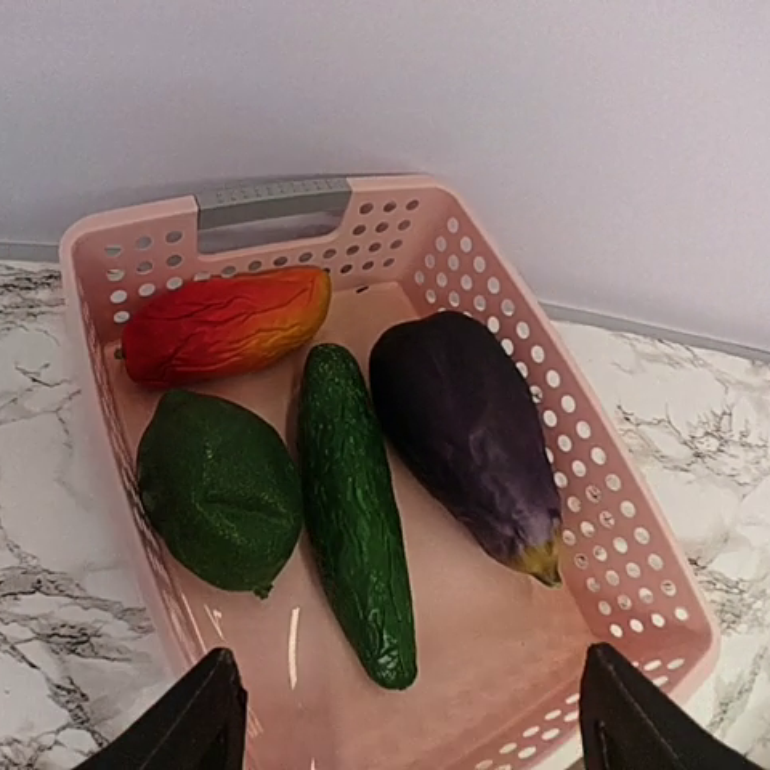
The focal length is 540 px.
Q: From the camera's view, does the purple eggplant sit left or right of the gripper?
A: right
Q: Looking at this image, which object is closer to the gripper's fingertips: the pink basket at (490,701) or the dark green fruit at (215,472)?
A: dark green fruit
